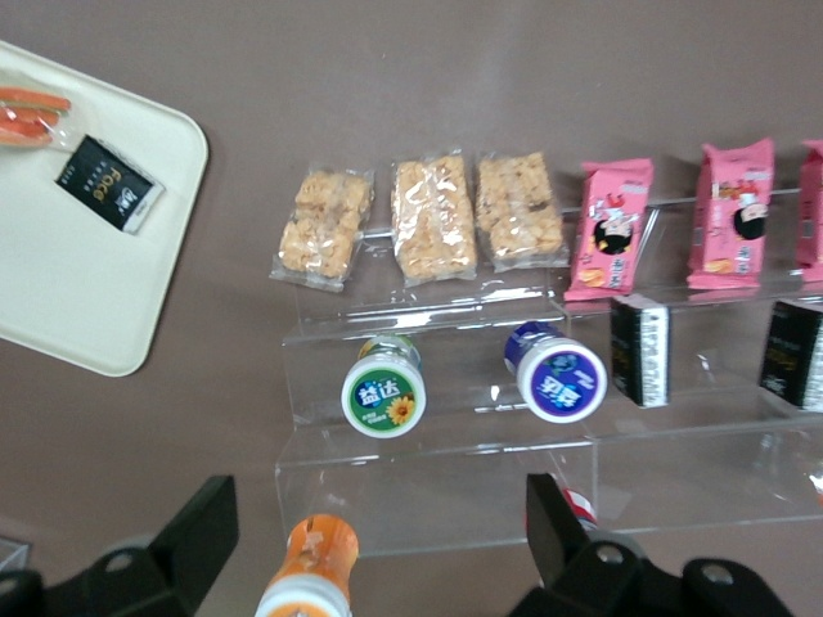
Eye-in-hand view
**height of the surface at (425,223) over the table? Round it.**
approximately 4cm

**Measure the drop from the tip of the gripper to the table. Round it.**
approximately 34cm

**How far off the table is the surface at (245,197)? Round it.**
approximately 0cm

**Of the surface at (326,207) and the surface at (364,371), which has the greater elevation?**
the surface at (364,371)

